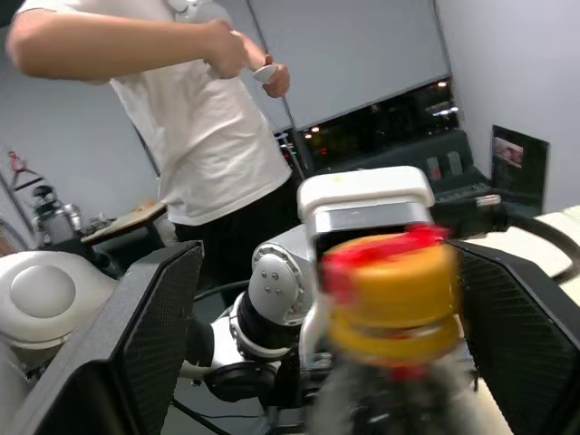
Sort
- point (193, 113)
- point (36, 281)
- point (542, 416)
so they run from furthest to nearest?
point (193, 113) → point (36, 281) → point (542, 416)

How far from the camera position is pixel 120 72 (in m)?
0.609

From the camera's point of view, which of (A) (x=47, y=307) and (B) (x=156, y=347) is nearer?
(B) (x=156, y=347)

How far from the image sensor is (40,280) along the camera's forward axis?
257 millimetres

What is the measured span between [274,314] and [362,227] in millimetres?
183

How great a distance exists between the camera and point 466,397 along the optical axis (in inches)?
3.90

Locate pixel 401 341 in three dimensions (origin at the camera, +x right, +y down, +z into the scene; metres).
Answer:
(0.025, 0.027, 0.079)

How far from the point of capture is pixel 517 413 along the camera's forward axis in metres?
0.072

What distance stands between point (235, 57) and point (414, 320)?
72.4 cm

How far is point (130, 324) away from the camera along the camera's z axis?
0.063 meters

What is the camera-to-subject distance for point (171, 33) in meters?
0.612

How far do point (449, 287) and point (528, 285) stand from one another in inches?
0.59

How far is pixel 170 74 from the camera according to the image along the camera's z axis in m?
0.765

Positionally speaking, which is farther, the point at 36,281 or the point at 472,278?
the point at 36,281

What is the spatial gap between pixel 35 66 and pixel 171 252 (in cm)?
62.3

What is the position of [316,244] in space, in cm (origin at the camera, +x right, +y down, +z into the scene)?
(0.9, 0.8, 10.6)

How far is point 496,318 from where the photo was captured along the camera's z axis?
78 mm

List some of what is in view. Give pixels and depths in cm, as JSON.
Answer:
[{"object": "cap", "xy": [390, 294], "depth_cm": 7.7}]
